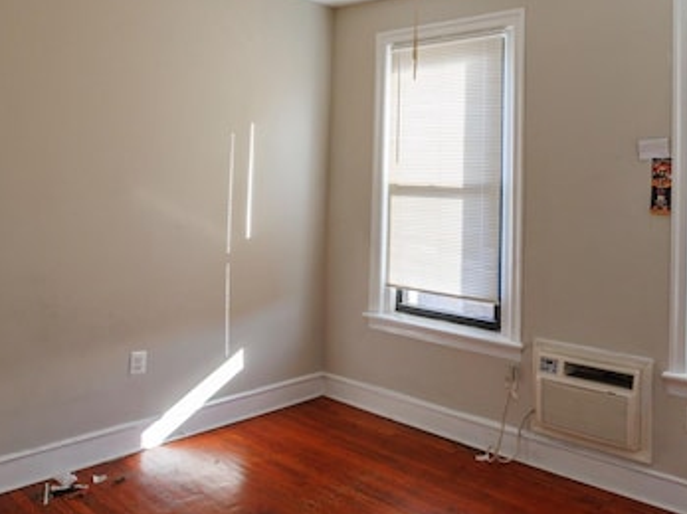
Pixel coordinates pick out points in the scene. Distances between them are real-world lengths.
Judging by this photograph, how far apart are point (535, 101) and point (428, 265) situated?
1.21 meters

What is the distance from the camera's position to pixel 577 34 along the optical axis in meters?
2.81

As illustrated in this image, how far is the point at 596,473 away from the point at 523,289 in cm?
97

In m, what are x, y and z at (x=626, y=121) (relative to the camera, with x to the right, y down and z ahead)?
(1.35, -0.64, 2.65)

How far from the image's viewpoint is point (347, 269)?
13.7 ft

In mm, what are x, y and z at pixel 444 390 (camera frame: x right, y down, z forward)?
(612, 785, 3587)

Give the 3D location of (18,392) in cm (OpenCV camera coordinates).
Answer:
(-146, 61, 319)

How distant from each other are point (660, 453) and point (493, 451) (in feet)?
3.00

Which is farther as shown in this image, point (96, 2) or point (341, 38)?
point (341, 38)

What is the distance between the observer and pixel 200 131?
11.9ft

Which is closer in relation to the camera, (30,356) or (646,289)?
(646,289)

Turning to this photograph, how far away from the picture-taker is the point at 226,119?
3.72 metres

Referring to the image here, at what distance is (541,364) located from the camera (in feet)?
9.98

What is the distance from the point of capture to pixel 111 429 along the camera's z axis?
347cm

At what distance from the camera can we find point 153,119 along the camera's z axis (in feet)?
11.3

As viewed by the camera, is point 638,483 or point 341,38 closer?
point 638,483

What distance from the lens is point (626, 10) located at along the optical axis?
2614 mm

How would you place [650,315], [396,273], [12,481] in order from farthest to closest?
[396,273] > [12,481] > [650,315]

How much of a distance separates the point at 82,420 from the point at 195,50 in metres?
2.03

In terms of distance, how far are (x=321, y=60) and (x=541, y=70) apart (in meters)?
1.70

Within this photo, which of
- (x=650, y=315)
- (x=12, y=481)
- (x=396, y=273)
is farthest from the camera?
(x=396, y=273)

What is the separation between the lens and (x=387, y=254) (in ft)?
13.0

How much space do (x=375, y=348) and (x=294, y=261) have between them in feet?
2.58
